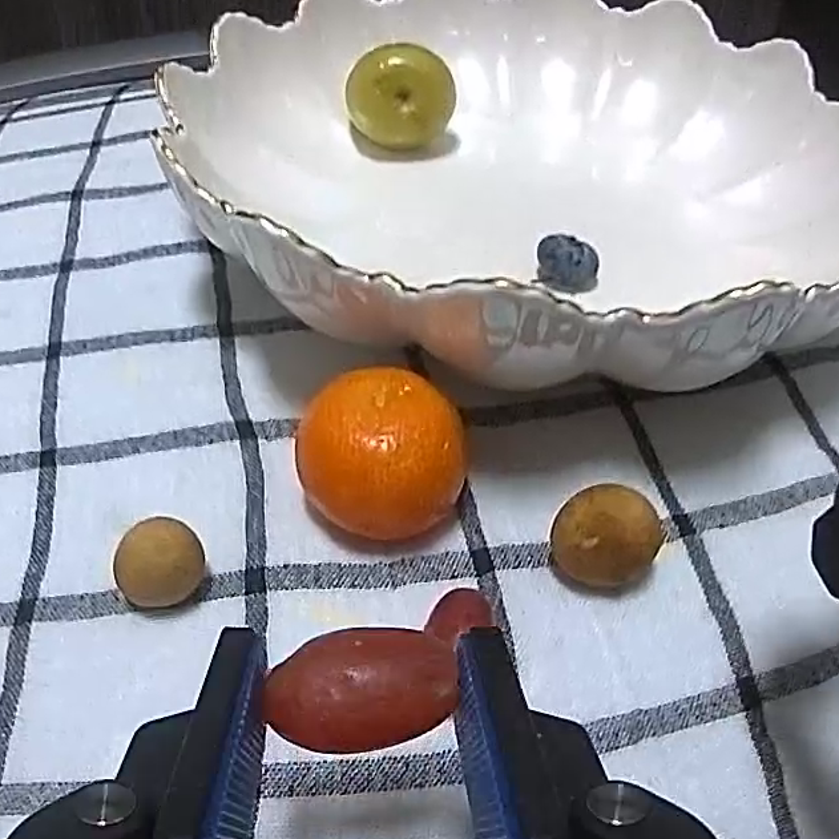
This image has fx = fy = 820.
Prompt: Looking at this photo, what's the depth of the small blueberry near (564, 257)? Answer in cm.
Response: 26.7

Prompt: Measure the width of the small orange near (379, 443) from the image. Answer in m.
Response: 0.043

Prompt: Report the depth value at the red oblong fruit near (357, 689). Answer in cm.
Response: 11.1

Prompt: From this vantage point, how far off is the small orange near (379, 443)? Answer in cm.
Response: 19.8

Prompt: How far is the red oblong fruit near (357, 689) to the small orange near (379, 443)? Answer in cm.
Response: 9.3

